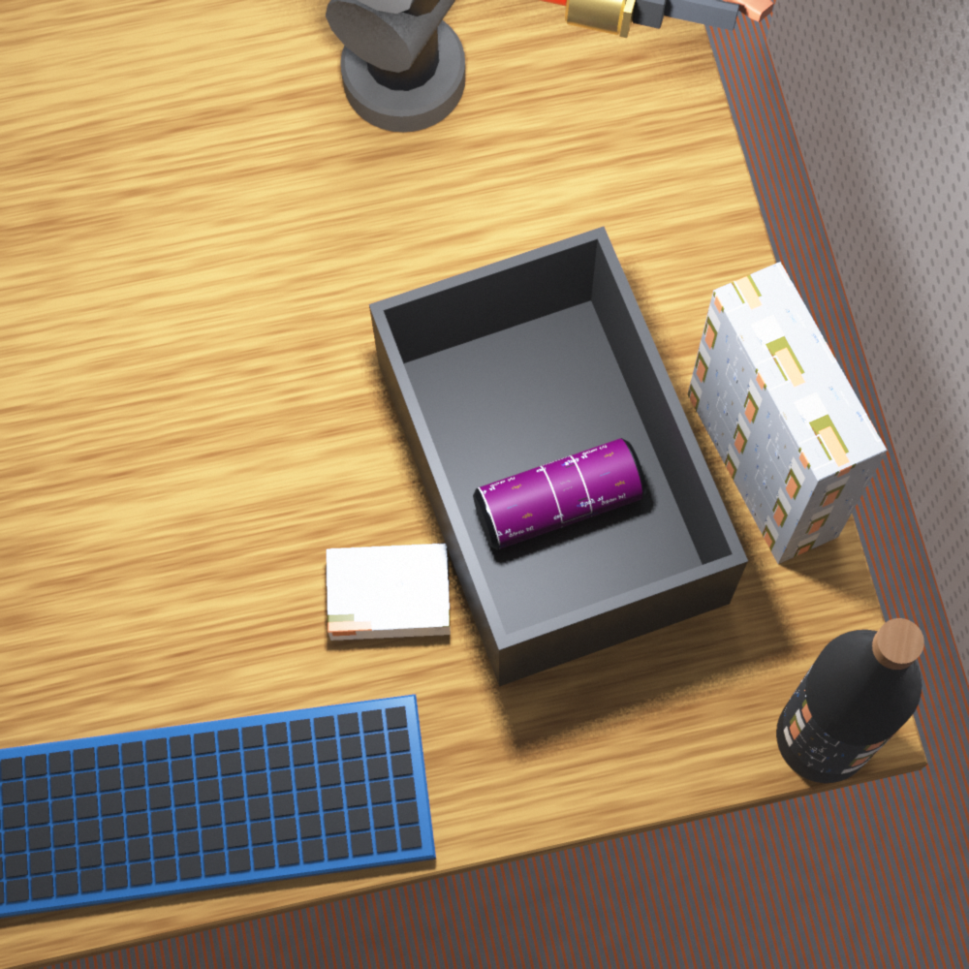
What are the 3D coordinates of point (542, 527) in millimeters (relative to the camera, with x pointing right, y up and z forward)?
(46, -35, 1495)

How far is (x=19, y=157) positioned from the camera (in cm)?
165.4

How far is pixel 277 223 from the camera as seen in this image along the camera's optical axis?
1.630 meters

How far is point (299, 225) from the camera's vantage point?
1.629m

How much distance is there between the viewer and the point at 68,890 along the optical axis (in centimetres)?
142.4

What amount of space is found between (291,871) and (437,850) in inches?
4.51

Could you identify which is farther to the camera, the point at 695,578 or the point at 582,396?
the point at 582,396

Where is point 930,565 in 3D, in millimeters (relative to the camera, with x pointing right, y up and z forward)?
(593, -107, 2464)

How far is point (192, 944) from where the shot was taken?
7.580 ft

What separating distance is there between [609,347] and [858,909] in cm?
104.2

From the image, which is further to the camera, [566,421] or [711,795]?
[566,421]

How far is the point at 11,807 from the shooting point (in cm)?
144.5

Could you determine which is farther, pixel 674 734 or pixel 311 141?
pixel 311 141

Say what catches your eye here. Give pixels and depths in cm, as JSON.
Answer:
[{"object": "box", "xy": [388, 592], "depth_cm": 148.9}]

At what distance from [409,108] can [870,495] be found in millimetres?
1104

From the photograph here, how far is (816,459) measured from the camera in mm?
1333

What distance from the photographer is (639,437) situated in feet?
5.110

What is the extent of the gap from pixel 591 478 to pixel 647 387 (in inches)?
3.40
